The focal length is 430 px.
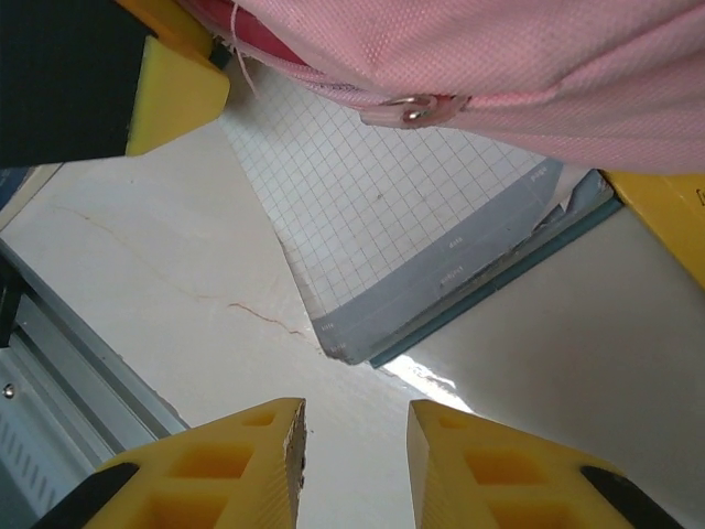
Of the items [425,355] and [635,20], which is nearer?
[635,20]

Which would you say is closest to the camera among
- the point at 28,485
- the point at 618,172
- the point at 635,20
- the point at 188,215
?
the point at 635,20

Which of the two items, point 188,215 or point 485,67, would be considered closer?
point 485,67

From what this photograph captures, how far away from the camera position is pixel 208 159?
7.49 inches

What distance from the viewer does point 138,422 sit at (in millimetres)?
218

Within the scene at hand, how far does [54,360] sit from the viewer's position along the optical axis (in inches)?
10.25

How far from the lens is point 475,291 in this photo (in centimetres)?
13.5

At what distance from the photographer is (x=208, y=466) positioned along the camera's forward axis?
7.3cm

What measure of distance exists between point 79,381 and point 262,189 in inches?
6.80

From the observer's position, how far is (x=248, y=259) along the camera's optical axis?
178 mm

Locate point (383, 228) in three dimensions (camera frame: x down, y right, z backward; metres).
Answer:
(-0.012, 0.011, -0.146)

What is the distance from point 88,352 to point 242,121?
0.163 m

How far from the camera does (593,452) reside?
4.66 inches

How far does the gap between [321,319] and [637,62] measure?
11.9cm

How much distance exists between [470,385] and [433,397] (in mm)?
13

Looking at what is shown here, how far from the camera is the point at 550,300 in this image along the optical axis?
4.88 inches

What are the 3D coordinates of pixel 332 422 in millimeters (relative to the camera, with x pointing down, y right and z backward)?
(58, -7, -160)

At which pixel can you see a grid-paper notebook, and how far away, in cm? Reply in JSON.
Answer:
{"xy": [408, 220], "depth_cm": 14.2}
